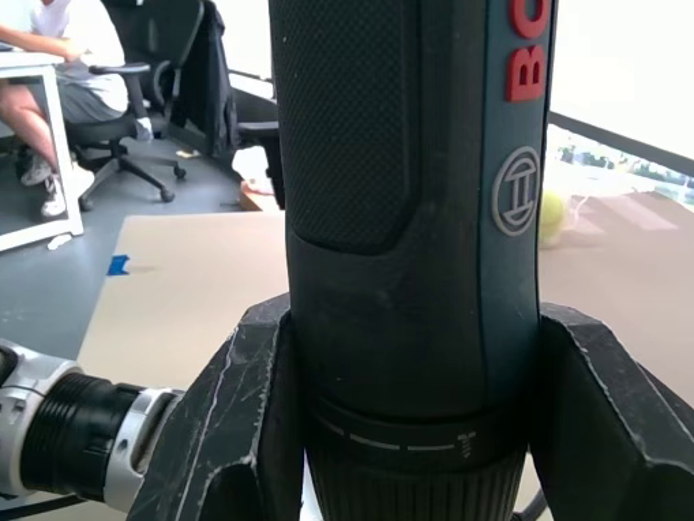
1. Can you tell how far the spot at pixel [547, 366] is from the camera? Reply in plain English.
The depth of the spot at pixel [547, 366] is 78 millimeters.
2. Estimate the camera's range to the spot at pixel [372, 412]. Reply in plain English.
Judging by eye, the spot at pixel [372, 412] is 74 millimeters from the camera.
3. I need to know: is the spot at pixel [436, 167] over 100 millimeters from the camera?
No
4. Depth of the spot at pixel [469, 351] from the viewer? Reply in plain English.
Looking through the camera, the spot at pixel [469, 351] is about 69 millimeters away.
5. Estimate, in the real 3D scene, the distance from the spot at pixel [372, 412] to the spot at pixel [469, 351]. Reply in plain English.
The straight-line distance between the spot at pixel [372, 412] and the spot at pixel [469, 351] is 16 millimeters.
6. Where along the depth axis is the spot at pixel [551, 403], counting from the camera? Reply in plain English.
The z-distance from the camera to the spot at pixel [551, 403] is 76 millimeters.
